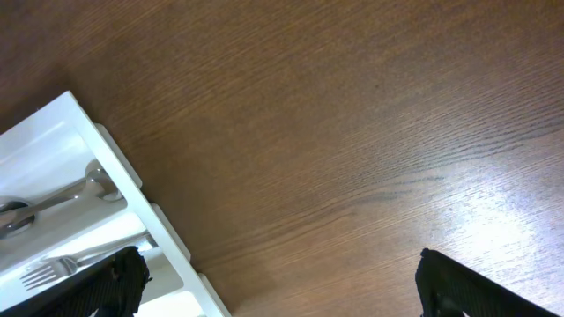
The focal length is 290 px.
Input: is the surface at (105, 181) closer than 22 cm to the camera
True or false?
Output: False
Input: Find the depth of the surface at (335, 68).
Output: 27.1 cm
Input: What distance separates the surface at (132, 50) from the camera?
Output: 29.2 cm
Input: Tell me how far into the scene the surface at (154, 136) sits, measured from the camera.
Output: 31.5 cm
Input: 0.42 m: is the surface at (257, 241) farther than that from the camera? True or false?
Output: False
